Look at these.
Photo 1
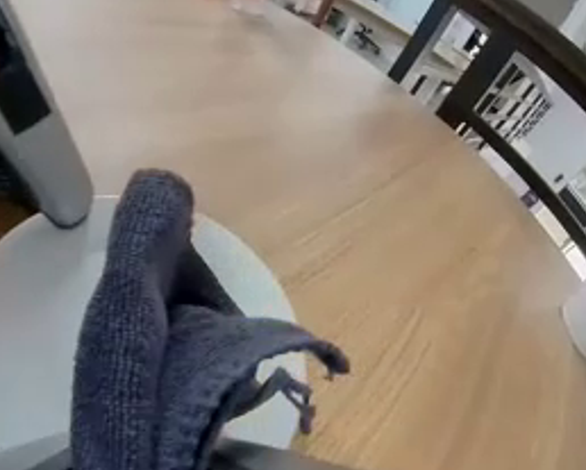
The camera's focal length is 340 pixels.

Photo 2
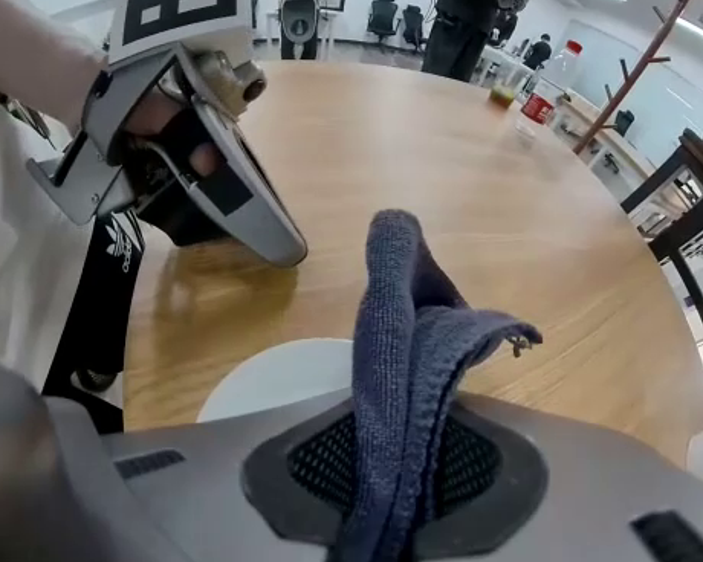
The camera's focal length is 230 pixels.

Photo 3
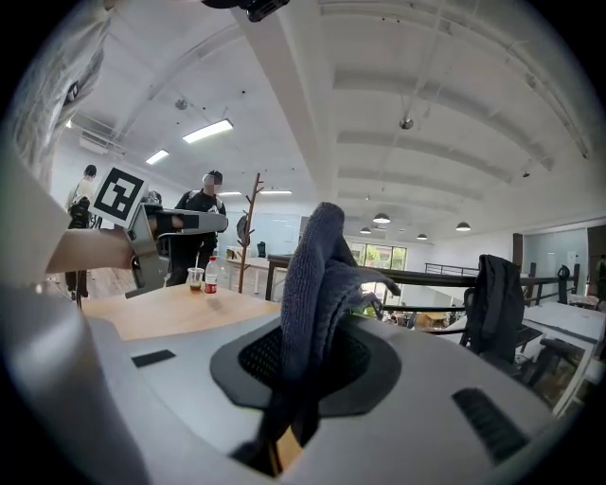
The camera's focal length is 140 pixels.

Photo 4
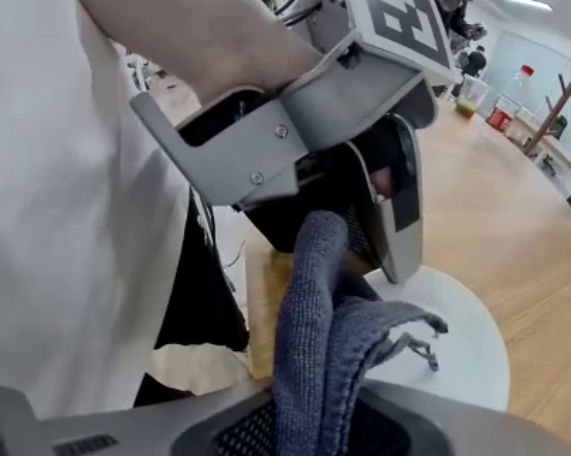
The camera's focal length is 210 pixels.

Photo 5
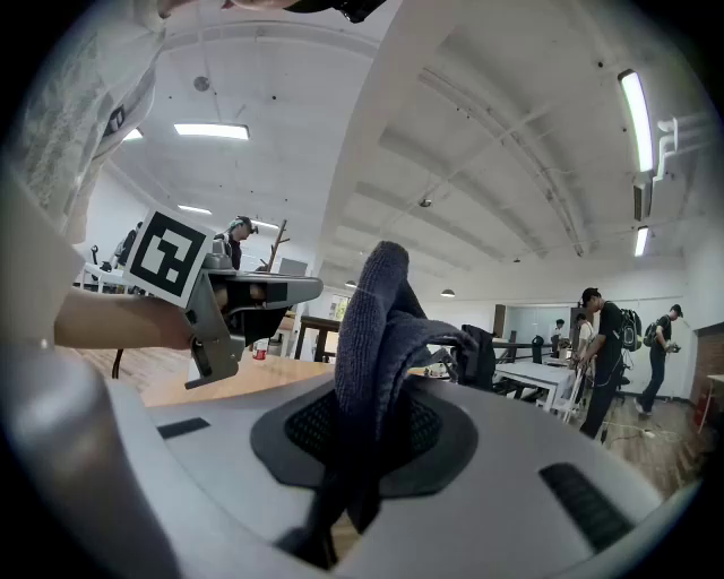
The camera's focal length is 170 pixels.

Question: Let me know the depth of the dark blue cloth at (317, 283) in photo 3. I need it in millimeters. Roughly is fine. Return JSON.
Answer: {"value_mm": 79}

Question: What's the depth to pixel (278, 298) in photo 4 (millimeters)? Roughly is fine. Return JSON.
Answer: {"value_mm": 150}

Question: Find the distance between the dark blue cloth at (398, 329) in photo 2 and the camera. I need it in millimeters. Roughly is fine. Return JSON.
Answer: {"value_mm": 79}

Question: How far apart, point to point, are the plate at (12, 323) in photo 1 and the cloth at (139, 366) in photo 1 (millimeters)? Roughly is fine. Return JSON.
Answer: {"value_mm": 80}

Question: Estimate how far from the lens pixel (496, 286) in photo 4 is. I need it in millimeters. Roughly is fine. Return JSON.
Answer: {"value_mm": 149}

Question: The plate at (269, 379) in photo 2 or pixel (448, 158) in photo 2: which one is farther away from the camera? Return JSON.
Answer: {"value": "pixel (448, 158) in photo 2"}

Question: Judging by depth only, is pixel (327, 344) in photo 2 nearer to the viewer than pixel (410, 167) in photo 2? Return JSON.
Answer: {"value": true}

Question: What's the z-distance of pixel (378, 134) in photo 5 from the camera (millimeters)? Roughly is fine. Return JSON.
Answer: {"value_mm": 826}

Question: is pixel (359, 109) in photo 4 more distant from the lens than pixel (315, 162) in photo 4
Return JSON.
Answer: {"value": false}

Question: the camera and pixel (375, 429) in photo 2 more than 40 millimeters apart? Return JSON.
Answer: {"value": true}

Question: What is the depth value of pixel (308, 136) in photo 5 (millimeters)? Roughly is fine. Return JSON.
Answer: {"value_mm": 2118}

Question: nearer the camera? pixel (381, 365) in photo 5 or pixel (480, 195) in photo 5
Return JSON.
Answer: {"value": "pixel (381, 365) in photo 5"}

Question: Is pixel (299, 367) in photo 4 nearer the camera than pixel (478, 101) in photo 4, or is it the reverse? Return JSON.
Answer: {"value": "pixel (299, 367) in photo 4"}

